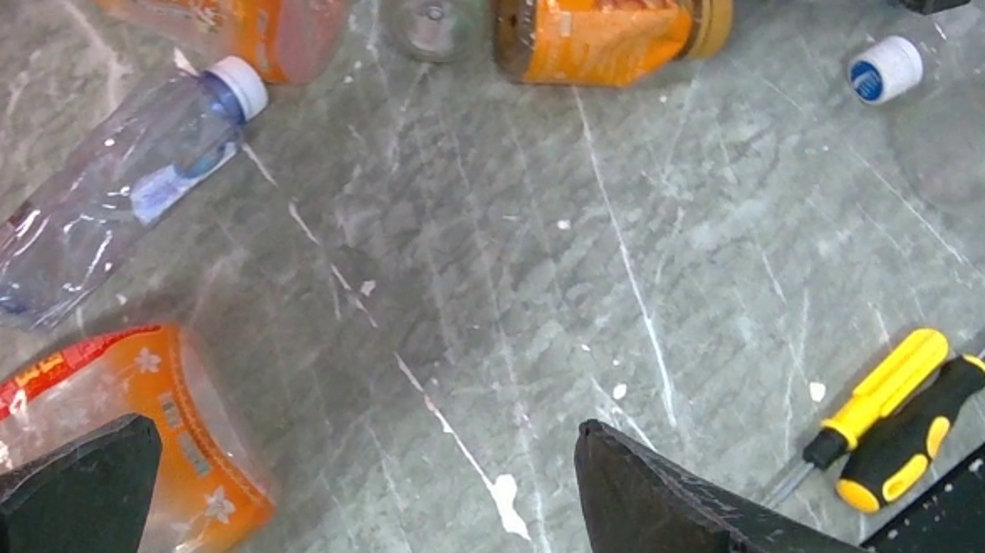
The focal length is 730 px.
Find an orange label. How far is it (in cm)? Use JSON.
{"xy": [616, 2], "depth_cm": 35.3}
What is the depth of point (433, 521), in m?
0.361
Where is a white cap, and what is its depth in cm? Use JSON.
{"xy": [886, 66], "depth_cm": 38.7}
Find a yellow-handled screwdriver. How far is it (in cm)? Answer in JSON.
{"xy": [891, 458], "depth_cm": 34.7}
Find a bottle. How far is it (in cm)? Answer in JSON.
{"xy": [166, 139], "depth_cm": 35.1}
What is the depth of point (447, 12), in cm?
36.5
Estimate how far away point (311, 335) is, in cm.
37.7
